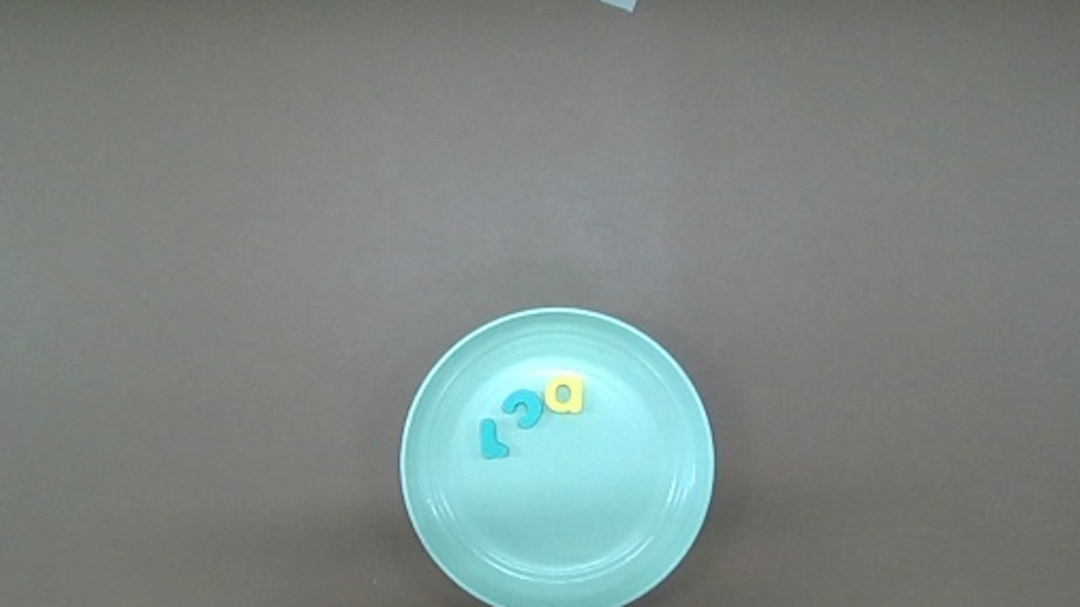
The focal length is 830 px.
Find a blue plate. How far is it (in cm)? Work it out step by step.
Location: (557, 434)
Opposite edges: (447, 354), (668, 574)
Apparent span = √((668 − 447)² + (574 − 354)²) = 312 px
Physical span ≈ 19.7 cm
Depth = focal length × physical span / apparent span = 830 × 19.7 / 312 = 52.4 cm
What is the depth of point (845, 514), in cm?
54.3
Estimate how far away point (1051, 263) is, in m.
0.537
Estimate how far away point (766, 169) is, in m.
0.542
